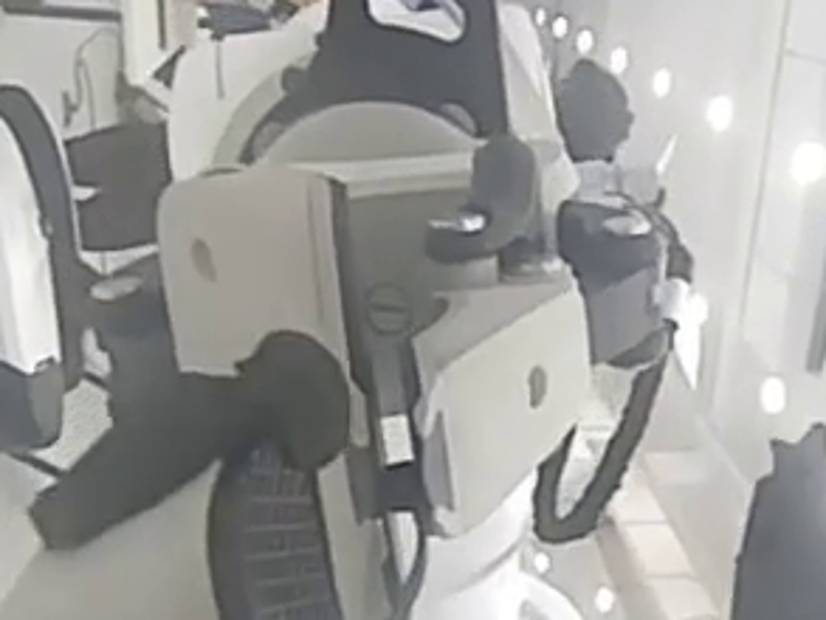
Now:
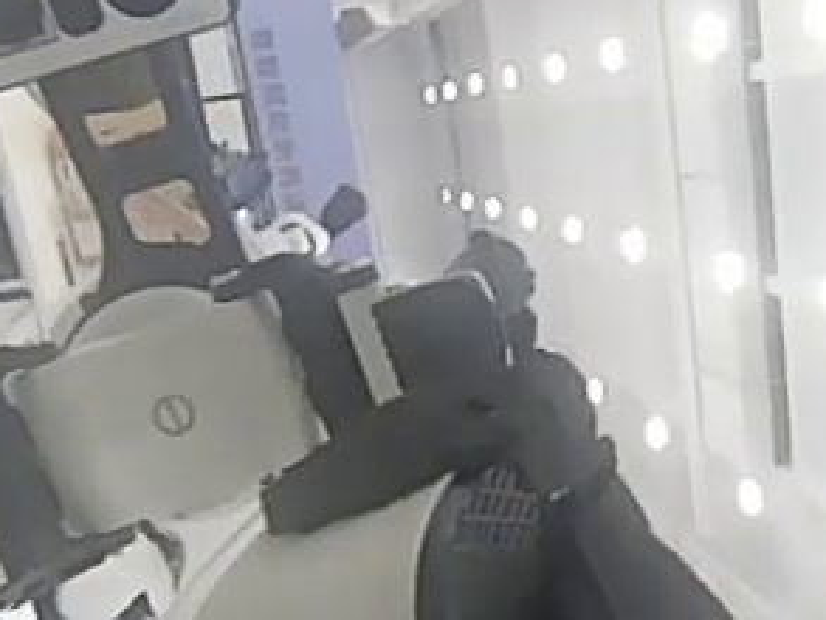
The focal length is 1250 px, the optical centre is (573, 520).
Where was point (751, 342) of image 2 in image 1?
[812, 240]
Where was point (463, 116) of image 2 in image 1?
out of view
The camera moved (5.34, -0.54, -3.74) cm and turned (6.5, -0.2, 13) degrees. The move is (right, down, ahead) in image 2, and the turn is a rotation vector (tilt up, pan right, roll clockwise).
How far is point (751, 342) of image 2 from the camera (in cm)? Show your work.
Same point in image 1: (812, 240)
Lens distortion: small
Corrected for the turn = (812, 240) rotated by (-6.5, 0.2, -13) degrees = (760, 339)
Disparity in x = 760 - 751 = 9 px, too small to triangulate
Estimated depth ≈ 698.4 cm
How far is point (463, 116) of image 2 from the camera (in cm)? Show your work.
Same point in image 1: out of view, so can't triangulate
Estimated depth ≈ 764.5 cm
